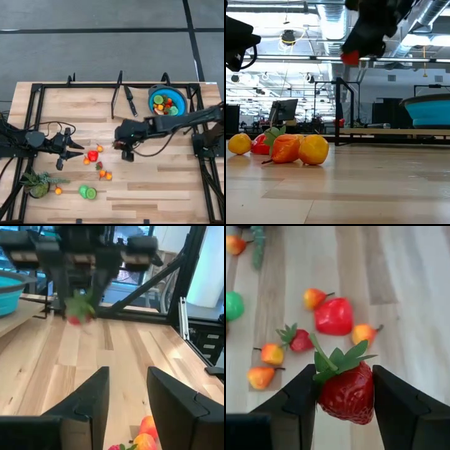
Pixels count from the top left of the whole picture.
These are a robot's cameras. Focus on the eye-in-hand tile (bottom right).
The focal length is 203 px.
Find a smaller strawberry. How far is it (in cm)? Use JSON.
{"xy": [298, 339], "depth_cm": 26.3}
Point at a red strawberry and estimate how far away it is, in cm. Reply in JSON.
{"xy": [345, 390], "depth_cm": 8.8}
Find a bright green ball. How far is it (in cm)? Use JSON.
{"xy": [228, 305], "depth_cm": 30.5}
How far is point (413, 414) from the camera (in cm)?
6.1
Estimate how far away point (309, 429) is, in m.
0.079
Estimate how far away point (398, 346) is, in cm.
27.1
